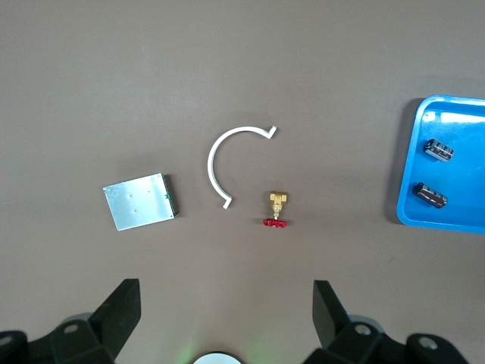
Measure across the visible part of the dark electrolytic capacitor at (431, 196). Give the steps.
Real size ≈ 6.7 cm
Edges: (414, 186), (444, 204)
Size in pixels = √((444 - 414)² + (204 - 186)²) = 35 px
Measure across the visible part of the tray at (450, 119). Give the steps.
Real size ≈ 26.7 cm
Edges: (441, 95), (441, 228)
Size in pixels = 228 - 95 = 133 px
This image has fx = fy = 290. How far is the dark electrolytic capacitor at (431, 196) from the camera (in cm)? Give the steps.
Depth = focal length × real size / size in pixels = 290 × 6.7 / 35 = 55.5 cm
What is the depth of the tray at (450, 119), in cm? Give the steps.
Depth = focal length × real size / size in pixels = 290 × 26.7 / 133 = 58.2 cm
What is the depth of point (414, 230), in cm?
63.8
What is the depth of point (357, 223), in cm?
64.0
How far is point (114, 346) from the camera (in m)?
0.12
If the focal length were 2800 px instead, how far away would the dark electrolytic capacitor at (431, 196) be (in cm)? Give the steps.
Depth = focal length × real size / size in pixels = 2800 × 6.7 / 35 = 536.0 cm
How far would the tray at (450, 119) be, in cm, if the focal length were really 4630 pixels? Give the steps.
Depth = focal length × real size / size in pixels = 4630 × 26.7 / 133 = 929.5 cm
